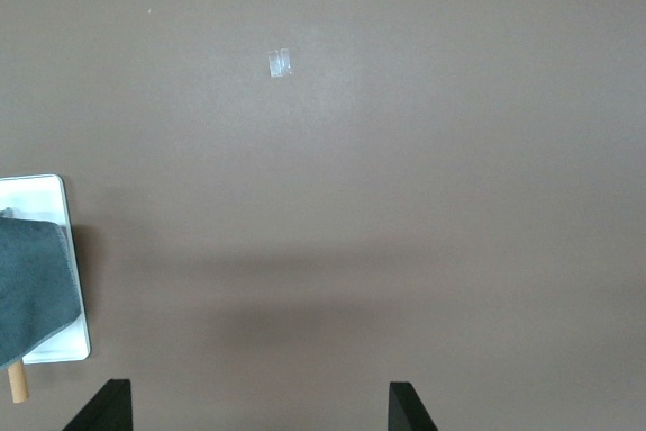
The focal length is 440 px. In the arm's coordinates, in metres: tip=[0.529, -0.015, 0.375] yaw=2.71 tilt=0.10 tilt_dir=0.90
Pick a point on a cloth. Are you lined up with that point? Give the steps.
Cloth: at (2, 289)
Going straight down, the gripper lands at: (288, 218)
Error right in the image ~ -0.293 m
Error up in the image ~ -0.049 m
Image right, in the arm's axes = (cos(yaw), sin(yaw)) = (cos(2.71), sin(2.71)) = (-0.908, 0.418)
Image up, in the arm's axes = (-sin(yaw), cos(yaw)) = (-0.418, -0.908)
Move = error right * image right + error up * image up = -0.293 * (-0.908, 0.418) + (-0.049) * (-0.418, -0.908) = (0.287, -0.078) m
Goal = tip + move = (0.529, -0.015) + (0.287, -0.078) = (0.816, -0.093) m
Distance to move = sqrt(0.287**2 + (-0.078)**2) = 0.297 m
Lined up (within 0.02 m)? 0.297 >= 0.02, so no
